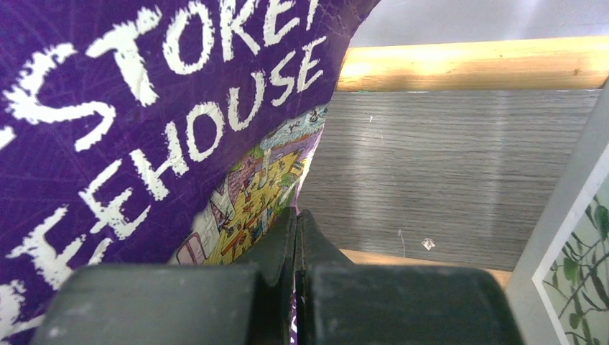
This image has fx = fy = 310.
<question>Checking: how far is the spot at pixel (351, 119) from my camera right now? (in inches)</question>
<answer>9.3 in.</answer>
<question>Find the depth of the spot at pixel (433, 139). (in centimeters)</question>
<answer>21.8 cm.</answer>
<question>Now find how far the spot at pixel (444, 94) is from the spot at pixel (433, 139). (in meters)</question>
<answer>0.034 m.</answer>
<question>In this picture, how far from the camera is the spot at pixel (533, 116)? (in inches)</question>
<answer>7.9 in.</answer>
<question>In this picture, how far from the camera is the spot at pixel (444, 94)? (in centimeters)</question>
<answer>21.9 cm.</answer>
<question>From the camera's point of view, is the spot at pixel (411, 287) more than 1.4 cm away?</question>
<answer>Yes.</answer>
